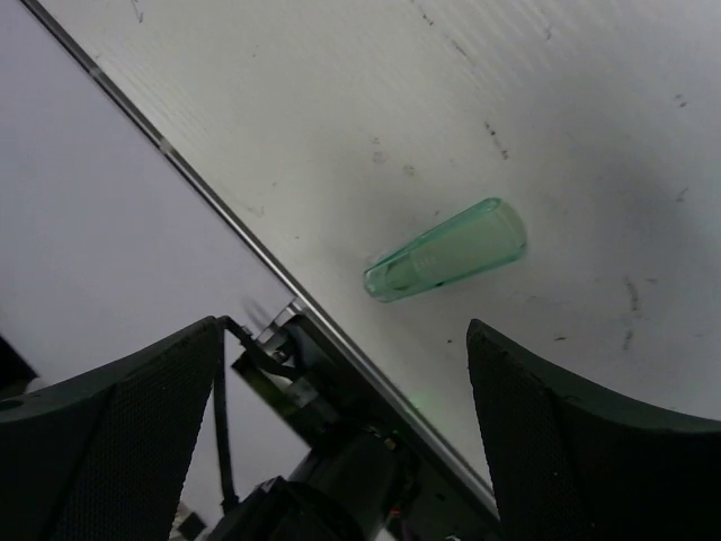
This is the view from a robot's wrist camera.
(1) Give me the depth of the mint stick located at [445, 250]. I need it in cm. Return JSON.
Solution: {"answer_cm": 19.1}
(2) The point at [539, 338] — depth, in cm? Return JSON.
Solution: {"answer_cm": 20.2}
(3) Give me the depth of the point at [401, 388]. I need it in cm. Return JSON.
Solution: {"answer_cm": 26.7}
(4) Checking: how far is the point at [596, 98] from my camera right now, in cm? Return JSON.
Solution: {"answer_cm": 14.6}
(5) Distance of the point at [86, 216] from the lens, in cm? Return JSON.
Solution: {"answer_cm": 35.9}
